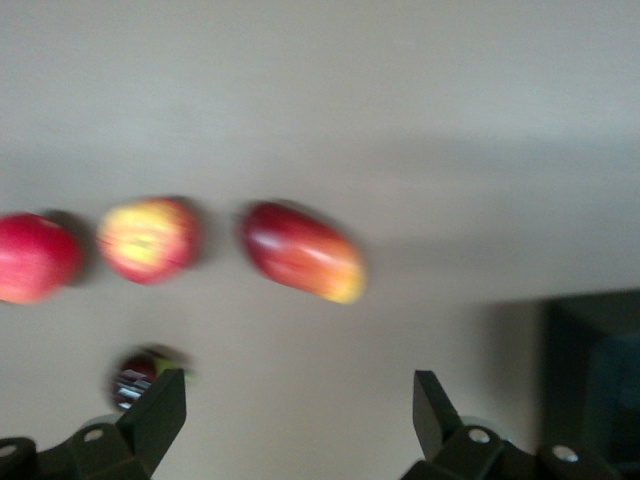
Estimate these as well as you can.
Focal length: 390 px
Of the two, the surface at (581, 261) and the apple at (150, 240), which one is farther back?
surface at (581, 261)
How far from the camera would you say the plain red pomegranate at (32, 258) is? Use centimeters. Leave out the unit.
32.2
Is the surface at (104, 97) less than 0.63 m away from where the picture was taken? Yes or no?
Yes.
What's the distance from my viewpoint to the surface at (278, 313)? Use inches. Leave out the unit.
15.7
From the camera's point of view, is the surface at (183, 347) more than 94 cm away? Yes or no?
No.
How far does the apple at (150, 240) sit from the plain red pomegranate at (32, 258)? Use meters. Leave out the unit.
0.103
